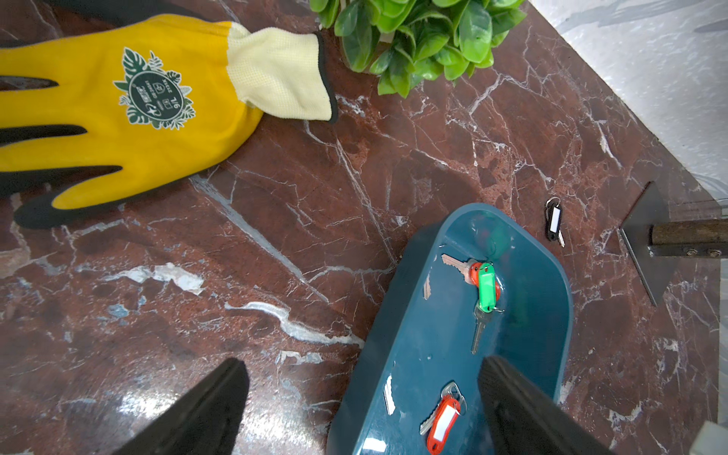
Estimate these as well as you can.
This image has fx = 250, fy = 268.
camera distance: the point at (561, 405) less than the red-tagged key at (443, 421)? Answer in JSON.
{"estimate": false}
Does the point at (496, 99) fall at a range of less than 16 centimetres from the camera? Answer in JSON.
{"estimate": false}
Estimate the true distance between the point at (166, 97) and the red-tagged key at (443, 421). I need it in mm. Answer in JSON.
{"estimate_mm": 330}
